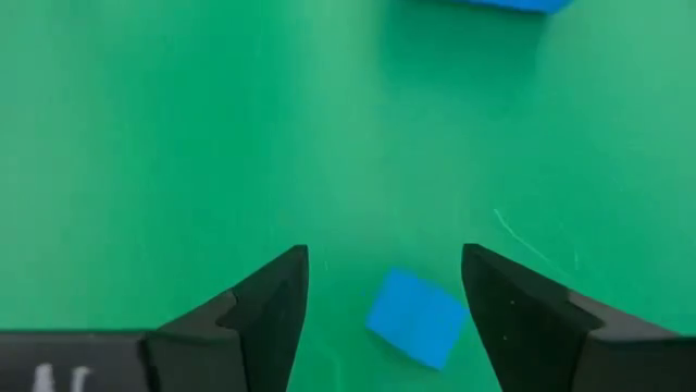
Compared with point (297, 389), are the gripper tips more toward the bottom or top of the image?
Top
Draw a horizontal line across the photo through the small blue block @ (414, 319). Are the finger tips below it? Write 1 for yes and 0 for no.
0
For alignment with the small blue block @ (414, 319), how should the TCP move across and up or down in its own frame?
Right: 2.0 cm, down: 5.4 cm
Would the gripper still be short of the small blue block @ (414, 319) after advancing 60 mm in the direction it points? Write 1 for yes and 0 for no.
0
